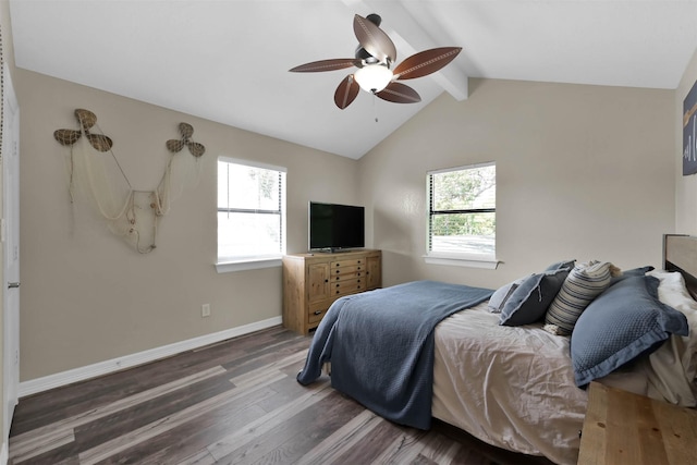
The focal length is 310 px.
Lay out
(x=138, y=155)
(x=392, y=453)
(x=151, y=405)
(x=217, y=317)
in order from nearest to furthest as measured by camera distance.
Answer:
(x=392, y=453) → (x=151, y=405) → (x=138, y=155) → (x=217, y=317)

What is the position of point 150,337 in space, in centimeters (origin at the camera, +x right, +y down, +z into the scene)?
(-185, 98, 292)

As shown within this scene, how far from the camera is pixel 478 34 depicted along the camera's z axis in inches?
103

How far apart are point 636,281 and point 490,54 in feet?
7.71

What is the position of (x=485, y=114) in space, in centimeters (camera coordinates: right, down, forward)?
(160, -138, 365)

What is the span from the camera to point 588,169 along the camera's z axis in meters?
3.04

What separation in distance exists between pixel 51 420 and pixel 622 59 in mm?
4781

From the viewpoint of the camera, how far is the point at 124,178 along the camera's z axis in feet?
9.02

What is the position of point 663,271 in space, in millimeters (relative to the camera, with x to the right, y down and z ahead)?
(2206, 274, 2180)

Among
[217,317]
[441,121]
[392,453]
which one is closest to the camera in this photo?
[392,453]

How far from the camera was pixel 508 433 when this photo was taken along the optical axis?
1570 mm

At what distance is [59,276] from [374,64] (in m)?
2.85

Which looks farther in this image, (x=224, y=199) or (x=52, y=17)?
(x=224, y=199)

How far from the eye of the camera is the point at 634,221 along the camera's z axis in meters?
2.84

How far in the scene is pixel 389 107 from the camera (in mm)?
3943

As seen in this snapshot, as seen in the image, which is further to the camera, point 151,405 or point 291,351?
point 291,351

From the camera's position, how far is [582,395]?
4.47ft

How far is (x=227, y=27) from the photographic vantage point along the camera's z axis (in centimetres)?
236

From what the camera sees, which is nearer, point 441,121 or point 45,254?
point 45,254

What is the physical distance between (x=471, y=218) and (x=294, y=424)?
3013mm

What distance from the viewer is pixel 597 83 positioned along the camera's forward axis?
292 centimetres

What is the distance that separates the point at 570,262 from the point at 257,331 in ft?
10.5

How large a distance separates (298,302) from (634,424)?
3.10 meters
